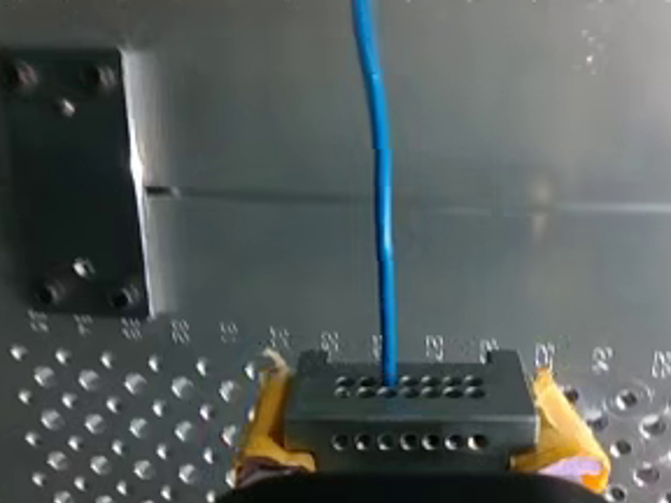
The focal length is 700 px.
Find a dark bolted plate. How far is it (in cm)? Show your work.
Location: (73, 185)
Edge pixels: (62, 50), (86, 312)
Apparent size = sqrt((86 - 62)**2 + (312 - 50)**2) = 263 px
Physical size ~ 9.5 cm
Depth = focal length * physical size / apparent size = 700 * 9.5 / 263 = 25.3 cm
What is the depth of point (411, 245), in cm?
24.8
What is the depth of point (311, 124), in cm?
24.1
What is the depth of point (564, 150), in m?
0.23
